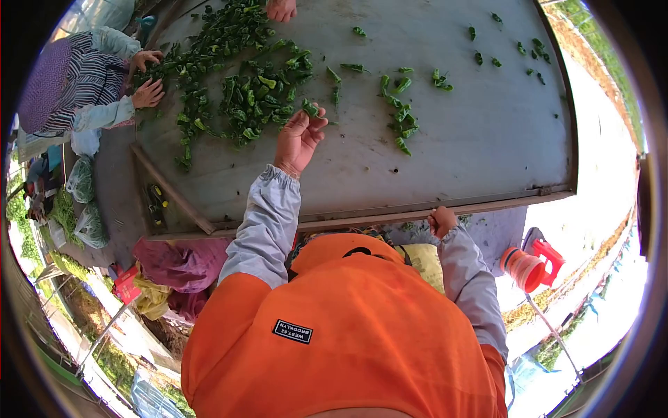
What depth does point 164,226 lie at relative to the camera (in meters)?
0.695

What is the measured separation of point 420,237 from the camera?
4.741 feet

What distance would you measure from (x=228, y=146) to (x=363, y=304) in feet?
1.896

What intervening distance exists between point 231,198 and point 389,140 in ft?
1.649

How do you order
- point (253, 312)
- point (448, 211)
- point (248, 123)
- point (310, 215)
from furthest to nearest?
point (310, 215) → point (248, 123) → point (448, 211) → point (253, 312)

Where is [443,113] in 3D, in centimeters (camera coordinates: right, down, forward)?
(33.1, -27.0, 50.9)

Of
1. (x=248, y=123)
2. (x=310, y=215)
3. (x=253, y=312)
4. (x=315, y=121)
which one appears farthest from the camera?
(x=310, y=215)

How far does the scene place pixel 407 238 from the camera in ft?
4.694

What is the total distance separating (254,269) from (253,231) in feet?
0.242

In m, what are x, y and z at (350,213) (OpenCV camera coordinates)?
(0.064, 0.017, 0.605)

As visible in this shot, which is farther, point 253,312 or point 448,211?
point 448,211

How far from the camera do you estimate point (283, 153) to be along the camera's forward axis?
0.409 meters

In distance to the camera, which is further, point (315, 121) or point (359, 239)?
point (359, 239)

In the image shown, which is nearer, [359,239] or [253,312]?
[253,312]

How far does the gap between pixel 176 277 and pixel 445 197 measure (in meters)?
1.418

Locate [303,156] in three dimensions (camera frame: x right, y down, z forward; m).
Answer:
(-0.052, -0.106, 0.437)

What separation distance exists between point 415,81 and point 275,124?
16.59 inches

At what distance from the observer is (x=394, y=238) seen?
56.19 inches

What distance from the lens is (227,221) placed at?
656 mm

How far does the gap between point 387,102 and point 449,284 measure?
0.466m

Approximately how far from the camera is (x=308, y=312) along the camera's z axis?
0.213 metres

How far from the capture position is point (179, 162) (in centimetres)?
62.0

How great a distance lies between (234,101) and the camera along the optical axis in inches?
20.84
